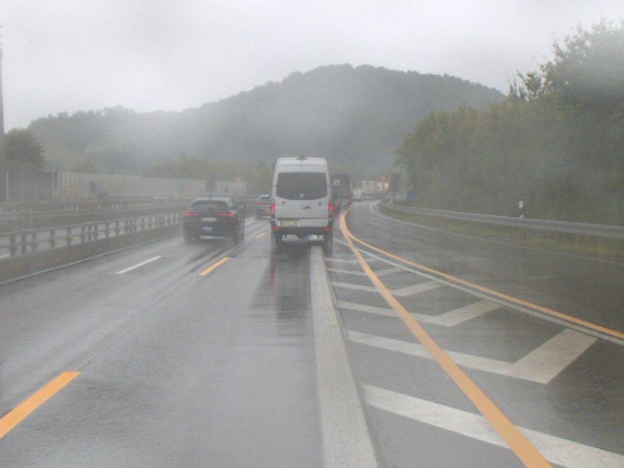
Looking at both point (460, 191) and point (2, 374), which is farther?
point (460, 191)

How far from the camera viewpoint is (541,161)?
4855 cm

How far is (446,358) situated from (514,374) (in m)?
1.00

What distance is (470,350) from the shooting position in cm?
1073

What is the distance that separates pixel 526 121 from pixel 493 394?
137ft

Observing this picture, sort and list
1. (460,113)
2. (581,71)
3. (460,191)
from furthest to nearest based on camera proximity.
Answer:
1. (460,113)
2. (460,191)
3. (581,71)

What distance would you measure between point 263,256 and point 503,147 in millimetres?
27149

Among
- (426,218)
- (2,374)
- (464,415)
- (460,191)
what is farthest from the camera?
(460,191)

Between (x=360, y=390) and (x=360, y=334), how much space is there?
3547mm

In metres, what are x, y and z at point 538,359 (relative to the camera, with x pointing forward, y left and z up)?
(10.35, -2.16, -1.13)

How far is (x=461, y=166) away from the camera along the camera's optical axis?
69877 mm

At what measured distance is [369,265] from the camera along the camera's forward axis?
2414 centimetres

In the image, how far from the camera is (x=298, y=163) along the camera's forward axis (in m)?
33.3

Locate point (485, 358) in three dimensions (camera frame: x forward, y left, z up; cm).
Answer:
(1053, -167, -114)

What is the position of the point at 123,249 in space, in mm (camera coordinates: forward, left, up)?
(29799, 5165, -412)

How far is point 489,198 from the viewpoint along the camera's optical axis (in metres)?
59.4

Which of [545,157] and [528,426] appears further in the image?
[545,157]

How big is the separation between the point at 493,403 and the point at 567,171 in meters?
36.5

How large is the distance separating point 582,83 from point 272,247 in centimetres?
1348

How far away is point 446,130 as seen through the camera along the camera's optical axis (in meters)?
75.3

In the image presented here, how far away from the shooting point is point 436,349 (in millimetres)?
10892

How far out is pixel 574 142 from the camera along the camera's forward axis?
144ft

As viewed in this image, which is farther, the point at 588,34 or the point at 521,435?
the point at 588,34
